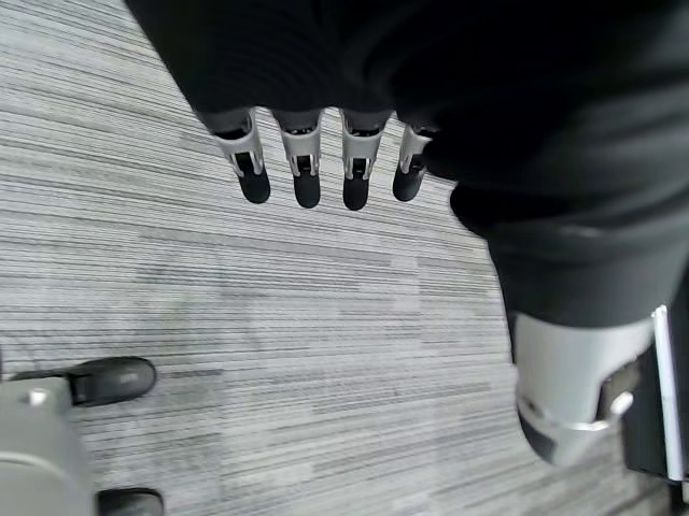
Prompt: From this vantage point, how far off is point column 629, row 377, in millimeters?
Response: roughly 91 millimeters

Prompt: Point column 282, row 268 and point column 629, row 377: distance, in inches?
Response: roughly 24.3 inches

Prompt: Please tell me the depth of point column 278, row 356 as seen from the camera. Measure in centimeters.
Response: roughly 64.5 centimeters

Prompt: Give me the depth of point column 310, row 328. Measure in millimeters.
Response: roughly 683 millimeters

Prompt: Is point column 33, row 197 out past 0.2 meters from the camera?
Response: yes

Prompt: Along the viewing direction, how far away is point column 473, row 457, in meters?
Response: roughly 0.839 meters

